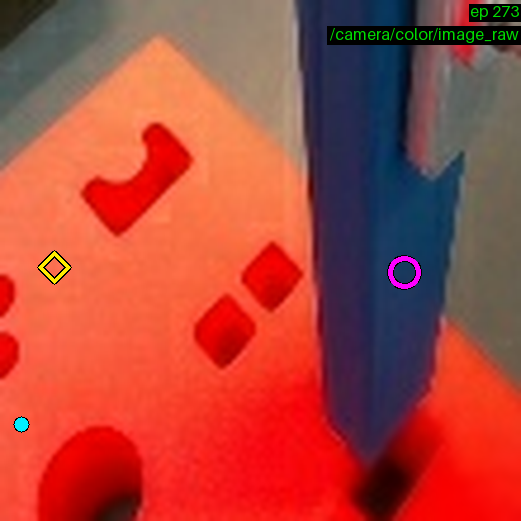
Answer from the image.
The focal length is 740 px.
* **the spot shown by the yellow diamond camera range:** 300 mm
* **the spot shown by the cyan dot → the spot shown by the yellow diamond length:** 49 mm
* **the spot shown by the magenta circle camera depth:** 167 mm
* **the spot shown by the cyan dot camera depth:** 273 mm
